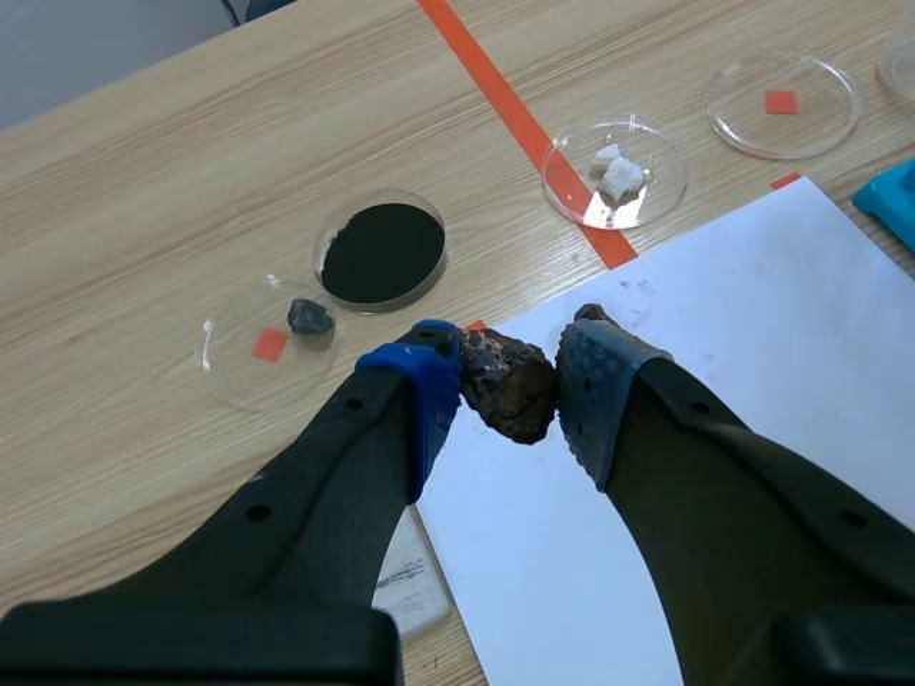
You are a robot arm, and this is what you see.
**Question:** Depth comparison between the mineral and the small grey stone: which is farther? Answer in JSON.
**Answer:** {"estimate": "small grey stone"}

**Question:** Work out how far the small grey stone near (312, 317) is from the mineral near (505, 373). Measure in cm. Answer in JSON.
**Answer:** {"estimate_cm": 22.2}

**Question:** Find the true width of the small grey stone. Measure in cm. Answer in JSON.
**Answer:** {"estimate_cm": 2.6}

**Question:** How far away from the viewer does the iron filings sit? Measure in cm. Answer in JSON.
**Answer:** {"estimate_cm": 37.1}

